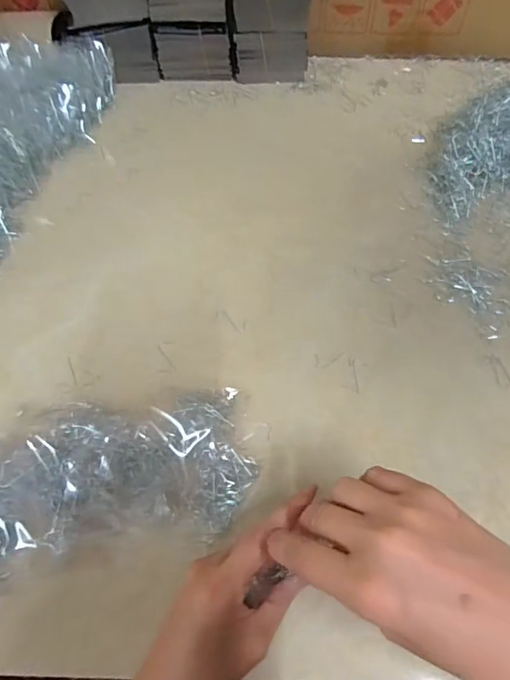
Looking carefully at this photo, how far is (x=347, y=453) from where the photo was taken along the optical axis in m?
0.37

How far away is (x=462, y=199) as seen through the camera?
50.7 centimetres

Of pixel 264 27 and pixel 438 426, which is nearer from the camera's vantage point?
pixel 438 426

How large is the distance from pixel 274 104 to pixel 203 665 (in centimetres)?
63.5

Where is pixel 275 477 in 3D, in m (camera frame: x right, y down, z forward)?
(0.017, 0.109, 0.359)

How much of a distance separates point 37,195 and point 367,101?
0.46 m

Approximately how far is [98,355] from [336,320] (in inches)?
8.93

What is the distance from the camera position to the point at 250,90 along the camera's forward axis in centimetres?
64.9

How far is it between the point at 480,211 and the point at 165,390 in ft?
1.34

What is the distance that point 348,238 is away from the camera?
49.3 centimetres

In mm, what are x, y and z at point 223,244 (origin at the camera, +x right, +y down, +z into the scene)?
(-33, -105, 493)

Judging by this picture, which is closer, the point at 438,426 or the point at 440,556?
the point at 440,556

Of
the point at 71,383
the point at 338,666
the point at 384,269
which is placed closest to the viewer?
the point at 338,666

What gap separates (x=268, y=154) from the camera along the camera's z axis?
1.851 ft

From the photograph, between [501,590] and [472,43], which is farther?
[472,43]

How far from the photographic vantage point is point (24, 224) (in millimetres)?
516

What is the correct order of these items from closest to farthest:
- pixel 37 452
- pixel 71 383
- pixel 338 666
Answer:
1. pixel 338 666
2. pixel 37 452
3. pixel 71 383

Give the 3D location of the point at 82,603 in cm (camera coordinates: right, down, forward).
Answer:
(-11.8, 18.3, 32.4)

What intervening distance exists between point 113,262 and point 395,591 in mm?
420

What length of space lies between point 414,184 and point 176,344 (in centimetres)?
35.0

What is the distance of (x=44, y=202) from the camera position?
54.2 cm

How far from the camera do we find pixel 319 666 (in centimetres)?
29.4

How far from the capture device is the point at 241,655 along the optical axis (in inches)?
10.23
